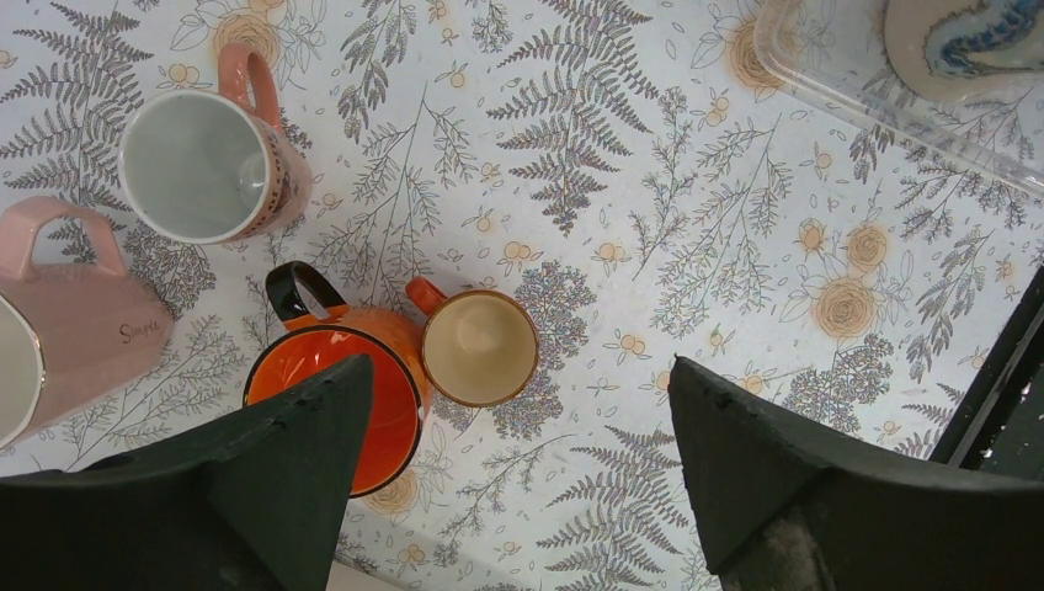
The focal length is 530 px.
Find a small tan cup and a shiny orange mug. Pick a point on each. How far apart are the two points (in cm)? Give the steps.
Small tan cup: pixel (478, 349), depth ≈ 29.0 cm
Shiny orange mug: pixel (395, 400), depth ≈ 27.4 cm
Gap in the image plane ≈ 4.9 cm
Depth gap = 29.0 − 27.4 = 1.6 cm
Total distance = √(gap in the image plane² + depth gap²) = √(4.9² + 1.6²) = 5.2 cm
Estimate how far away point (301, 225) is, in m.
0.330
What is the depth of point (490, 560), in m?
0.365
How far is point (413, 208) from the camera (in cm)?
33.0
